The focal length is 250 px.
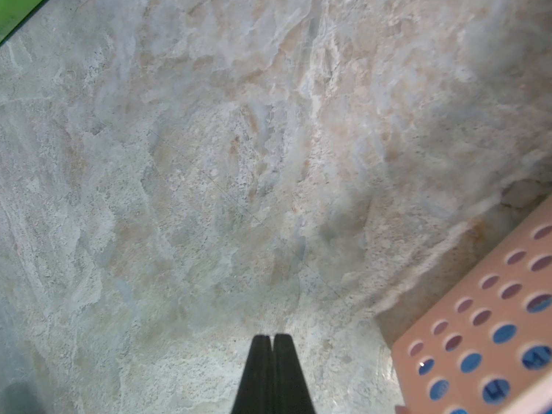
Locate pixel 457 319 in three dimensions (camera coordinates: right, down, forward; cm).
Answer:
(8.1, 4.7, 11.1)

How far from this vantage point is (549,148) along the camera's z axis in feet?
0.419

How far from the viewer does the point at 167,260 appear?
0.588 ft

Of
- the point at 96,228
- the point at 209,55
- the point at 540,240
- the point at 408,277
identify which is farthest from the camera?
the point at 96,228

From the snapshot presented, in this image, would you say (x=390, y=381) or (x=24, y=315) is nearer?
(x=390, y=381)

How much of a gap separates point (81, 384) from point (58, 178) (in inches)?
6.27

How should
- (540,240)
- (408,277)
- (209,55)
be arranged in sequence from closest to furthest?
(540,240) < (408,277) < (209,55)

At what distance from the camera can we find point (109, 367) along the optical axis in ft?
0.626

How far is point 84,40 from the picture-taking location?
0.198m

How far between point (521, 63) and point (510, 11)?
2.7cm

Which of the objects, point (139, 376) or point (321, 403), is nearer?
point (321, 403)

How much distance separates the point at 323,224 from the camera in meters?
0.153

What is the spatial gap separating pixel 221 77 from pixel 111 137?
10.0 centimetres

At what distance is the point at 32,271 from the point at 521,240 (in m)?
0.341

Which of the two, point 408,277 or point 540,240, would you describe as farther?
point 408,277

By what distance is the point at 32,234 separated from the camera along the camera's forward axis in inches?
8.31

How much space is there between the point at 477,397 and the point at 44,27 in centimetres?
35.6

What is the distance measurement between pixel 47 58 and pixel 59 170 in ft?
0.299

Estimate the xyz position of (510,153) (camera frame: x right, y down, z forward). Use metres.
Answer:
(0.123, -0.026, 0.131)

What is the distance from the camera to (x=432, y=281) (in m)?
0.139

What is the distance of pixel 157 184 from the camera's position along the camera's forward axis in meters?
0.182

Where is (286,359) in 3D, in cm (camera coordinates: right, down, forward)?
(0.3, 4.5, 7.8)

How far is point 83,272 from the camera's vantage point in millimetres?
197
